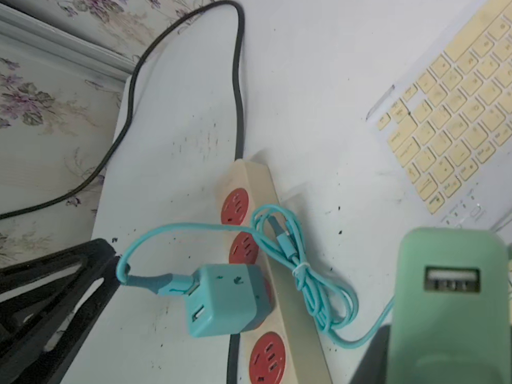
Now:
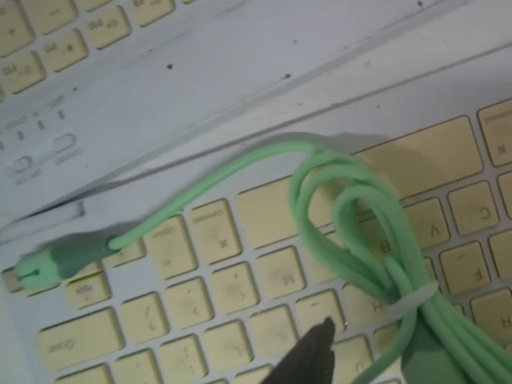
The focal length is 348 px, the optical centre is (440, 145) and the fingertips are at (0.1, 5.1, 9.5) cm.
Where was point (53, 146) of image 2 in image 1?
[470, 214]
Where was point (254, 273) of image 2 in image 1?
out of view
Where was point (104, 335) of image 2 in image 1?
out of view
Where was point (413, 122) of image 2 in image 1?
out of view
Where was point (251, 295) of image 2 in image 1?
out of view
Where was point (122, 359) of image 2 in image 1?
out of view
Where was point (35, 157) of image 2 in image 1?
[463, 223]
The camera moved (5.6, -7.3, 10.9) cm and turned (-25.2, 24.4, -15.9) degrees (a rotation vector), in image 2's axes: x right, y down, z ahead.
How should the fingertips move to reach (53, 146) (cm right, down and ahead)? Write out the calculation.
Same point in image 1: (470, 214)
Lens distortion: small
Without the rotation = (470, 214) rotated by (25.2, -24.4, 15.9) degrees = (317, 41)
Parallax in x = 317 - 53 = 264 px
Pixels from centre = 317 - 440 = -123 px
Depth = (focal length * move right - pixels from centre * move ahead) / parallax = (348 * 5.6 - (-123) * 10.9) / 264 = (1948.8 - (-1340.7)) / 264 = 3289.5 / 264 = 12.5 cm
Right of the camera = (x - centre x) * depth / focal length = (53 - 440) * 12.5 / 348 = -13.9 cm
Down from the camera = (y - centre y) * depth / focal length = (146 - 145) * 12.5 / 348 = 0.0 cm
Offset = (right, down, depth) - fingertips = (-13.9, 0.0, 12.5) - (0.1, 5.1, 9.5) = (-14.0, -5.1, 3.0) cm
Between the fingers? no
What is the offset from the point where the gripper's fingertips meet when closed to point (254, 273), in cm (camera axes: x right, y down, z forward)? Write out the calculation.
Same point in image 1: out of view, so can't triangulate
Depth by eye ≈ 12.3 cm
Right of the camera ≈ -6.6 cm
Down from the camera ≈ 4.2 cm
Offset = (right, down, depth) - fingertips = (-6.6, 4.2, 12.3) - (0.1, 5.1, 9.5) = (-6.7, -0.9, 2.8) cm
Between the fingers? no
